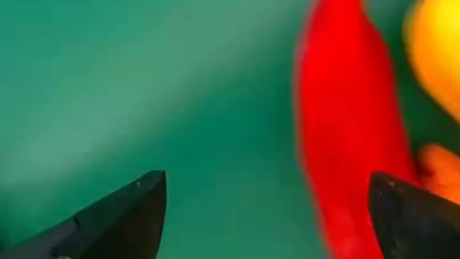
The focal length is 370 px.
1. Panning which way, left or right, would be a mistake if you want the red chilli seen at column 346, row 172 centred in the shot? Return JSON.
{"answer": "left"}
2. Which half of the frame is the better place to drop a tool that must not touch the red chilli seen at column 346, row 172, right or left? Return JSON.
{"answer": "left"}
